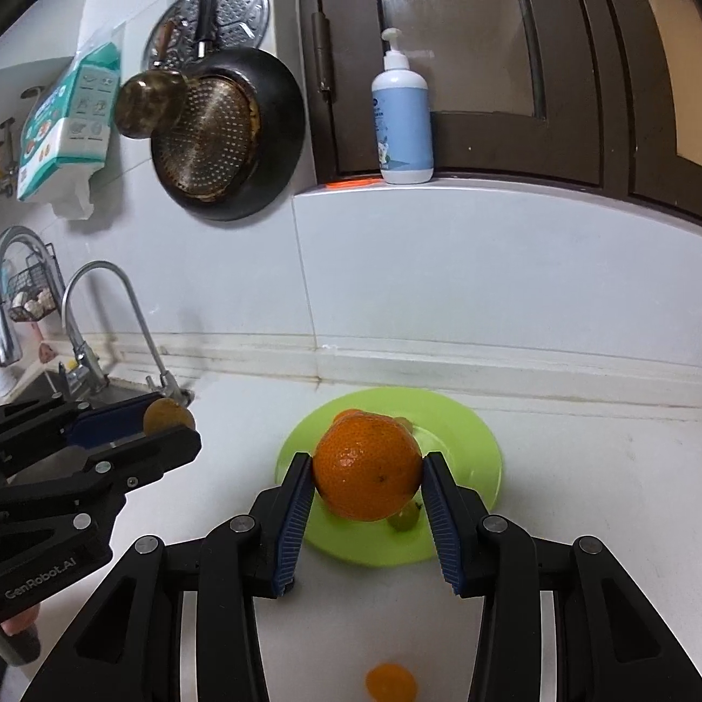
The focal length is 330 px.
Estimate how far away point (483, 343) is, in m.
0.382
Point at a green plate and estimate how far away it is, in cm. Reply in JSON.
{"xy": [448, 427], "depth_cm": 34.6}
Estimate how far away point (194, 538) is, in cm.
26.3
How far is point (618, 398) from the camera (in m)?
0.352
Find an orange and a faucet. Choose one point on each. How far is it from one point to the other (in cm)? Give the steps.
Orange: at (367, 461), depth ≈ 10.6 cm
Faucet: at (169, 388), depth ≈ 43.4 cm
Offset in the image plane ≈ 29.5 cm
Depth offset = 43.4 - 10.6 = 32.8 cm
Distance = √(offset in the image plane² + depth offset²) = √(29.5² + 32.8²) = 44.1 cm
